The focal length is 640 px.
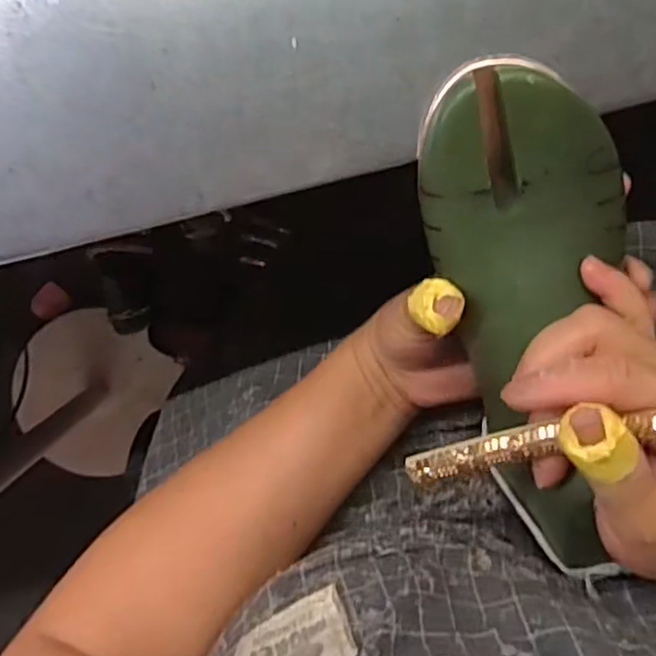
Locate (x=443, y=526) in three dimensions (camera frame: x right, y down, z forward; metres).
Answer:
(0.060, 0.093, 0.333)

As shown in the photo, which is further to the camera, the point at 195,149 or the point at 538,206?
the point at 195,149

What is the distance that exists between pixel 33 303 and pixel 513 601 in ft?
3.34

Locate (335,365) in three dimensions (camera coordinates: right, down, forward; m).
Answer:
(0.006, 0.016, 0.358)

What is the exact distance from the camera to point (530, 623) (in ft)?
0.88

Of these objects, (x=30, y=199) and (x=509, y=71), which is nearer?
(x=509, y=71)

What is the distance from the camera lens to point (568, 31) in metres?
0.25

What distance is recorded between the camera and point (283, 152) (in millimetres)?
274

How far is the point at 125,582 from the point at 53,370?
87.7 centimetres

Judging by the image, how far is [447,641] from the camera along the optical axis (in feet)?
0.86

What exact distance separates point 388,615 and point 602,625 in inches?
3.36

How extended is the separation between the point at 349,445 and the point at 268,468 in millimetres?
42

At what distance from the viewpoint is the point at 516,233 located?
251mm

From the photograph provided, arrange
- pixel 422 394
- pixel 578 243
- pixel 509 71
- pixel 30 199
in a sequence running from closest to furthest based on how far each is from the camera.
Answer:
pixel 509 71, pixel 578 243, pixel 30 199, pixel 422 394

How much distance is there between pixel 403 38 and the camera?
25.6 cm

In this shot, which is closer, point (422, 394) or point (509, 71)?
point (509, 71)

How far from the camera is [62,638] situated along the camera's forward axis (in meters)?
0.33

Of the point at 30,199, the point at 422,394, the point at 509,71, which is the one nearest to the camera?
the point at 509,71

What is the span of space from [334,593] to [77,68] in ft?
0.79

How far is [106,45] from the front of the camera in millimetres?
265

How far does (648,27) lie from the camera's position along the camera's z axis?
0.25 meters

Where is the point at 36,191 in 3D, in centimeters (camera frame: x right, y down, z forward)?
(-12.5, -6.3, 28.5)

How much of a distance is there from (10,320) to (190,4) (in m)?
0.98
